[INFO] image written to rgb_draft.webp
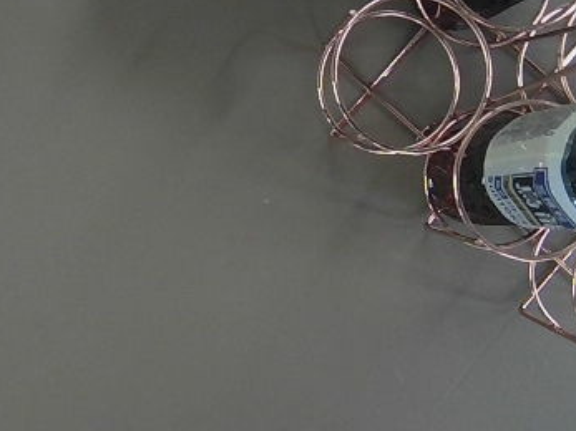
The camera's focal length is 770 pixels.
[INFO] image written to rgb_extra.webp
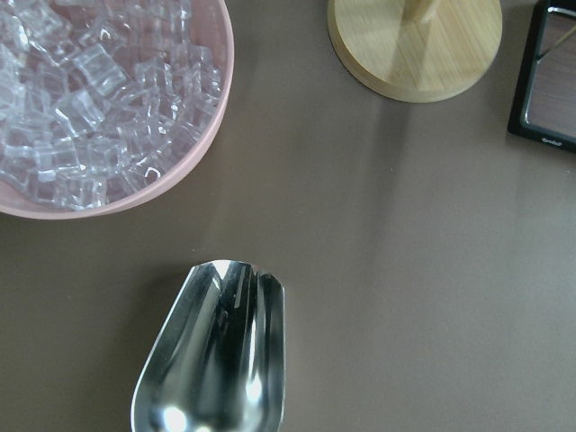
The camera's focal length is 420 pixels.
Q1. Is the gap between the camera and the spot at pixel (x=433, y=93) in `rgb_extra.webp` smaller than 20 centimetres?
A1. Nope

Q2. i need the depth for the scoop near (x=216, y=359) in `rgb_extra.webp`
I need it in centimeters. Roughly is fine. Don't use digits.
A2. Twenty-nine centimetres

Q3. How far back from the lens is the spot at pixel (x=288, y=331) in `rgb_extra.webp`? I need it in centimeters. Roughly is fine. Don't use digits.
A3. Thirty-two centimetres

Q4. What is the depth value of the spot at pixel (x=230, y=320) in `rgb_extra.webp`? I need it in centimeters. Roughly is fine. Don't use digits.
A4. Thirty centimetres

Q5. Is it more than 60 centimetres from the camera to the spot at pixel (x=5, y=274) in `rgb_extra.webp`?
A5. Nope

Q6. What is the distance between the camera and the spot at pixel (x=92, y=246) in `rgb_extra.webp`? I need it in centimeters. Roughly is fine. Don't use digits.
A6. Thirty-two centimetres

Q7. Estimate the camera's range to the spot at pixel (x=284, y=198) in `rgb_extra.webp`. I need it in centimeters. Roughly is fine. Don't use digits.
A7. Thirty-three centimetres

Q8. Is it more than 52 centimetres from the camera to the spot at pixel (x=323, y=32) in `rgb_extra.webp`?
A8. Nope

